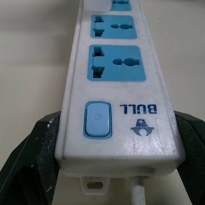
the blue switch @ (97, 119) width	0.5 in.
